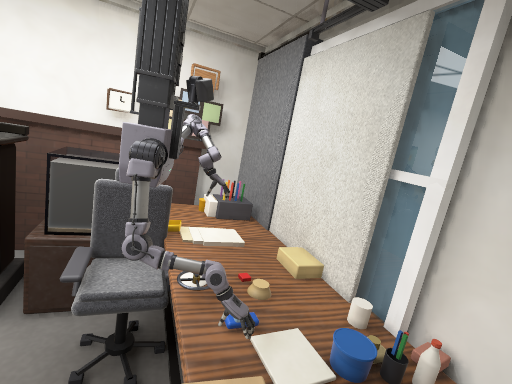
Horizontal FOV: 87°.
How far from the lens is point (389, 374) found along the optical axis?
100.7 centimetres

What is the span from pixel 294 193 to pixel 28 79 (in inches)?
109.86

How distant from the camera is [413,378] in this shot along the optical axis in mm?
1033

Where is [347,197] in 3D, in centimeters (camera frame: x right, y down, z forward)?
(55.1, 3.3, 161.4)

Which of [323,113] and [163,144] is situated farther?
[323,113]

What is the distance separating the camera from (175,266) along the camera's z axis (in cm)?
100.4

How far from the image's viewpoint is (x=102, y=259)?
179.4 centimetres

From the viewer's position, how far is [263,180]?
2.688 m

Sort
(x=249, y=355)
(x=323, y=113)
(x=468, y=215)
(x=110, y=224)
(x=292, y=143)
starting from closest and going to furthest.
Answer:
(x=249, y=355) < (x=468, y=215) < (x=110, y=224) < (x=323, y=113) < (x=292, y=143)

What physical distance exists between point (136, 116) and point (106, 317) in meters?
2.062

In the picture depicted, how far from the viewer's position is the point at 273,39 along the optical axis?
2.978m

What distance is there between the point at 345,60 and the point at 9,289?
10.048ft

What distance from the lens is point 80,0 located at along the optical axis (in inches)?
102.65

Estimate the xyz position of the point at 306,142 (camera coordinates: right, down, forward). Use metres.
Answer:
(0.391, -0.383, 2.078)

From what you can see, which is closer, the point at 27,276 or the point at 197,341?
the point at 197,341

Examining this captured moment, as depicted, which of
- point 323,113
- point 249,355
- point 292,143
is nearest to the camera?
point 249,355

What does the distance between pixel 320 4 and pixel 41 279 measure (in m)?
2.948

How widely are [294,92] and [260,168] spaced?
833mm

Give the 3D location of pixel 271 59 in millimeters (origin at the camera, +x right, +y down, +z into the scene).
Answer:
(161, -1378, 2790)

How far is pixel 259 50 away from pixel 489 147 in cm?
280.2

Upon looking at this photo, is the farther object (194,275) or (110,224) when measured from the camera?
(110,224)

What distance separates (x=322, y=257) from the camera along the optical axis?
1773 millimetres

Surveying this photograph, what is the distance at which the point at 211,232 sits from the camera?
6.911ft
